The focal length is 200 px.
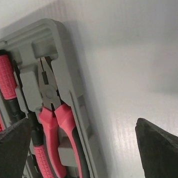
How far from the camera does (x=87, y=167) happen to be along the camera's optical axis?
20.2 centimetres

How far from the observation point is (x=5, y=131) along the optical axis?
0.359ft

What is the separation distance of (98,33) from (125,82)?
5.1 centimetres

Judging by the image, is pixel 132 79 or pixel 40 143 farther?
pixel 40 143

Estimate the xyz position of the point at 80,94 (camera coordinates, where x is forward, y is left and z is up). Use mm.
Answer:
(193, 8, -6)

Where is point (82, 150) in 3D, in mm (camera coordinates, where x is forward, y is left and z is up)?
(200, 7, -64)

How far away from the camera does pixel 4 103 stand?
247 millimetres

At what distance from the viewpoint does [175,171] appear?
85 millimetres

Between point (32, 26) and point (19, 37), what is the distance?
2.5cm

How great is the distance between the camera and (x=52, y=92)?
203mm

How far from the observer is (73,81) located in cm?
18.6

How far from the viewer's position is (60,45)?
18.0cm

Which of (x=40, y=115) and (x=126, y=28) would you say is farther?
(x=40, y=115)

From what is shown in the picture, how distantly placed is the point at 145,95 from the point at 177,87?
2.8cm

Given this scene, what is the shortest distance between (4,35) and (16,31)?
5.1 cm

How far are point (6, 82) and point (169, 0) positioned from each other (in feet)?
0.621

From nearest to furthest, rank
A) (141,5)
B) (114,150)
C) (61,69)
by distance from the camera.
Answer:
(141,5) → (61,69) → (114,150)

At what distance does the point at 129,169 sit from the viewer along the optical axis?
205 millimetres

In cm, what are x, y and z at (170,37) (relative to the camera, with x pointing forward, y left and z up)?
(15.4, -6.3, 3.9)

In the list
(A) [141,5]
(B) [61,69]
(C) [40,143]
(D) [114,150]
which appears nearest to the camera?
(A) [141,5]

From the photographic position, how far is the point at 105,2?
0.173m

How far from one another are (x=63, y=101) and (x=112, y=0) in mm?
102

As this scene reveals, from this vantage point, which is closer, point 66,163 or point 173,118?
point 173,118
